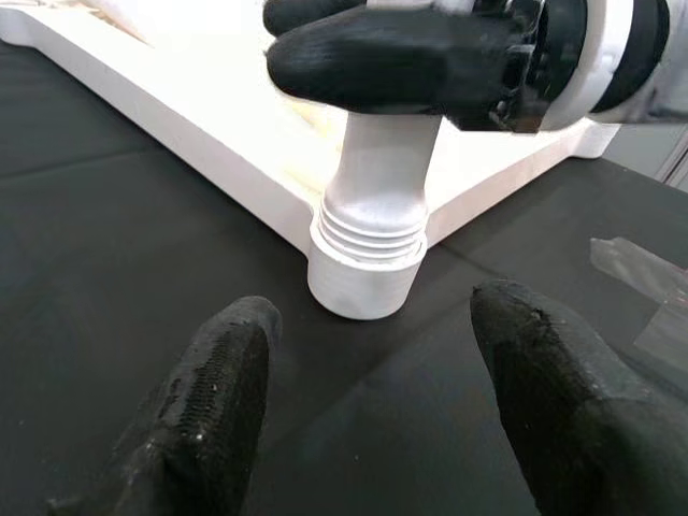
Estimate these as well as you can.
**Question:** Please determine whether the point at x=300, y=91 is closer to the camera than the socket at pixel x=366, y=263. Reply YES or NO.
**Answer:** YES

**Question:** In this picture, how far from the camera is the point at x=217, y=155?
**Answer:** 23.8 centimeters

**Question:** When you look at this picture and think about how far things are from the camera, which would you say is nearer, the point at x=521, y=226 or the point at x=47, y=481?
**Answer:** the point at x=47, y=481

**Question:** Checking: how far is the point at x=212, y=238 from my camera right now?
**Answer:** 22.3 centimeters

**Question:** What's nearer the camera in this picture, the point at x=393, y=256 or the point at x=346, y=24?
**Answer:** the point at x=346, y=24

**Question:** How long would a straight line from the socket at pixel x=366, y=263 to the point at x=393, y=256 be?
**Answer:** 1.1 centimeters

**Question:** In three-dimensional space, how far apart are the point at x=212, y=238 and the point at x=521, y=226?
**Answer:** 20.0 centimeters

